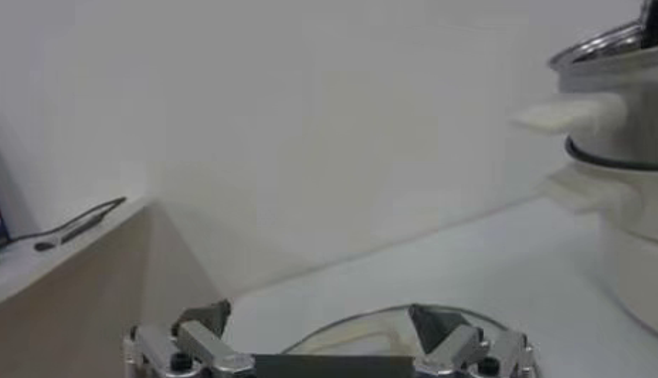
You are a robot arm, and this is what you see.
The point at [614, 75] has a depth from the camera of 12 in.
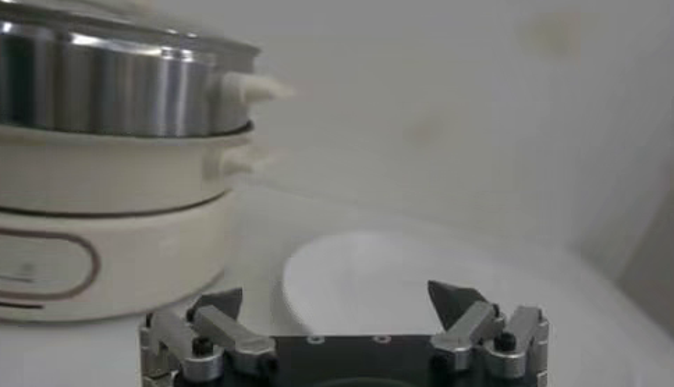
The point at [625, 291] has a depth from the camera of 30 in.
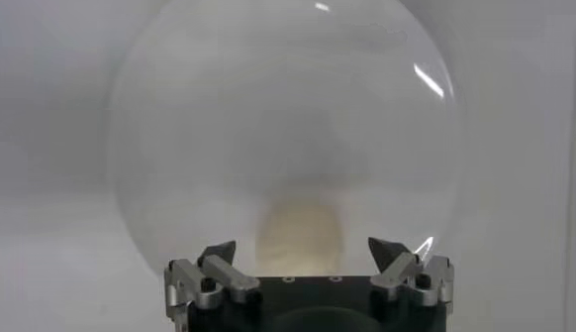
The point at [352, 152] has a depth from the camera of 12 in.
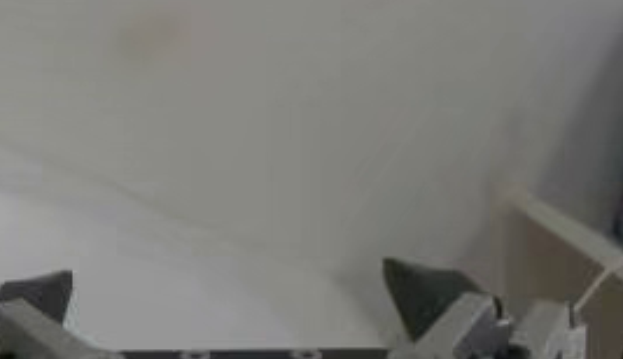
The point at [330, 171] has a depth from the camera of 30 in.
